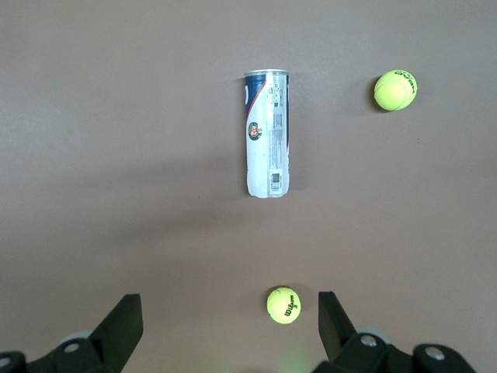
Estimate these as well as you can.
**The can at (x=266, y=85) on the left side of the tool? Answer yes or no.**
no

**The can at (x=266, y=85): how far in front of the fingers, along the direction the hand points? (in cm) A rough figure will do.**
approx. 33cm

